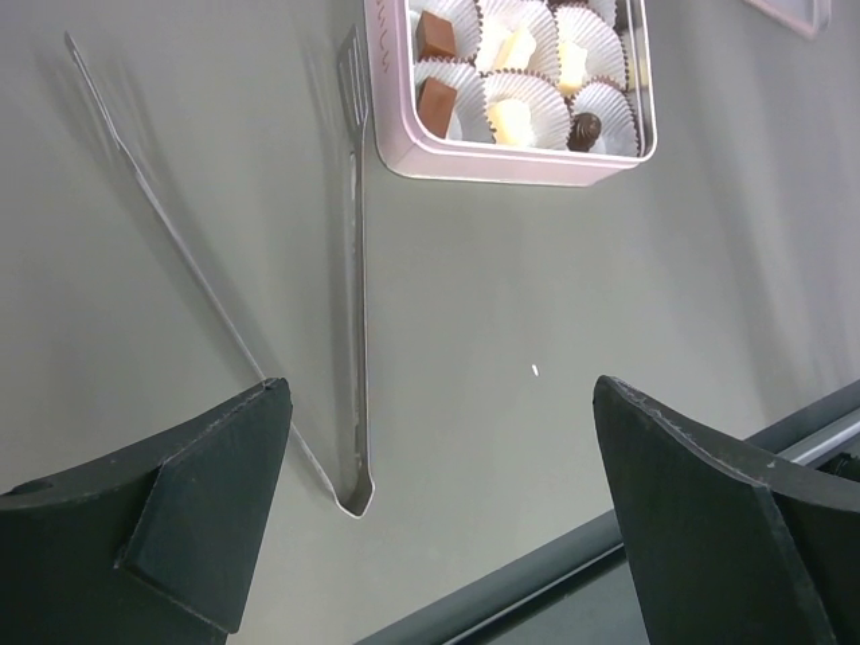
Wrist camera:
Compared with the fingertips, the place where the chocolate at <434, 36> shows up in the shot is higher.
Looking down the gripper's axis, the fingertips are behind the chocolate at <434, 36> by 25.4 centimeters.
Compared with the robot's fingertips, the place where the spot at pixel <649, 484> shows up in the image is lower.
